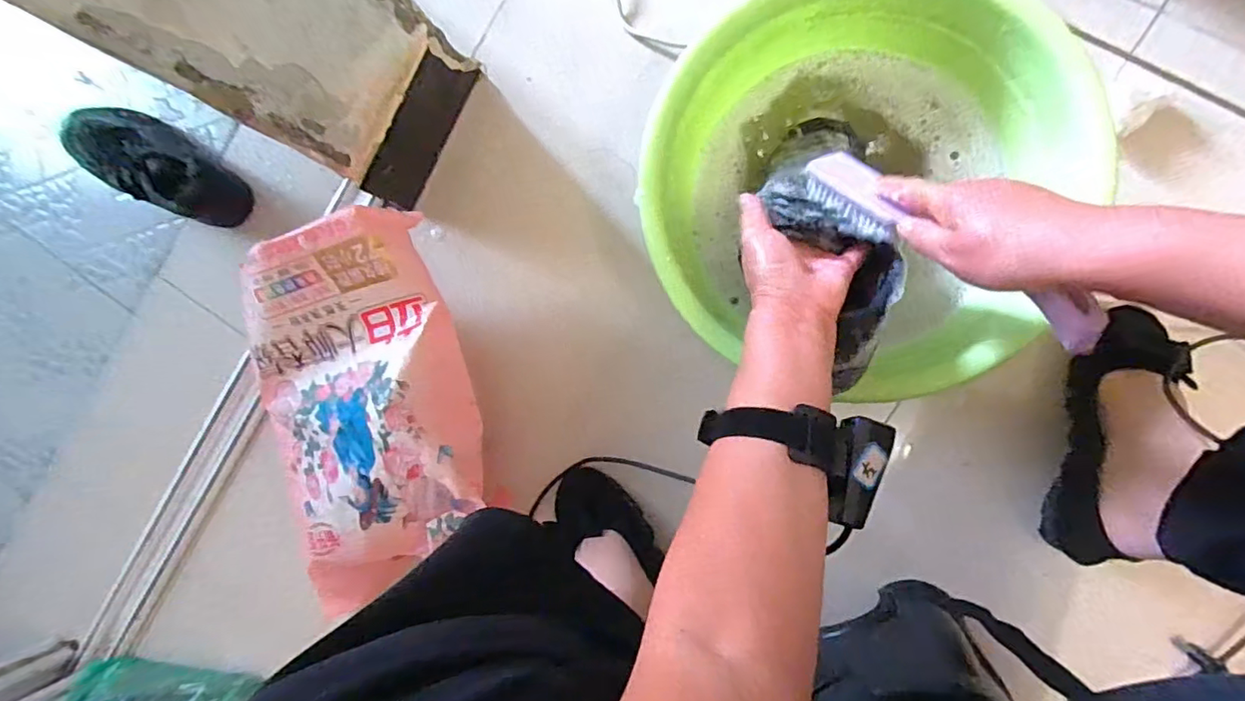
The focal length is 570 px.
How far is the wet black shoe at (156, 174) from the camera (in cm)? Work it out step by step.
Opposite edges: (65, 118), (252, 212)
Actual size across the line of sight ≈ 25.1 cm
Size in pixels = √((252 - 65)² + (212 - 118)²) = 209 px
Depth = focal length × actual size / size in pixels = 570 × 25.1 / 209 = 68.5 cm
